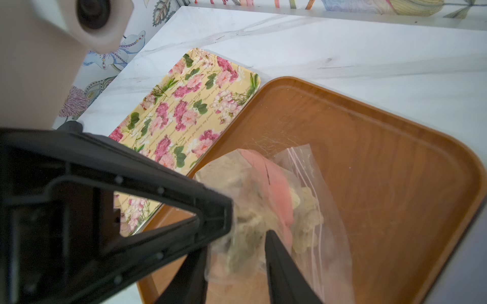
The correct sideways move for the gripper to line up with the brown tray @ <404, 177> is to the right.
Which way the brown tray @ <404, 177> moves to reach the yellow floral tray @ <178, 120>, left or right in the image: left.
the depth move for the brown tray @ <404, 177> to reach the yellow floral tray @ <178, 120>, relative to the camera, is farther
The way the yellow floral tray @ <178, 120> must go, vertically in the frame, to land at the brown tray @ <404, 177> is down.
